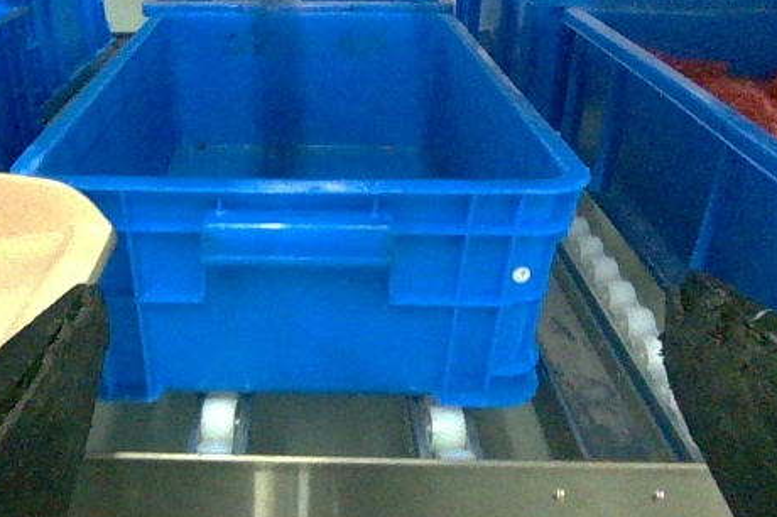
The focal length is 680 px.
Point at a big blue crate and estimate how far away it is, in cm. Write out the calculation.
Pixel: (313, 208)
Opposite edges: (96, 203), (572, 210)
Size in pixels = sqrt((572 - 96)^2 + (210 - 203)^2) = 476 px
Real size ≈ 25.7 cm
Depth = focal length * real size / size in pixels = 680 * 25.7 / 476 = 36.7 cm
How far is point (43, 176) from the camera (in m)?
0.38
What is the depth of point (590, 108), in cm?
72.1
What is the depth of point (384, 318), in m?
0.41
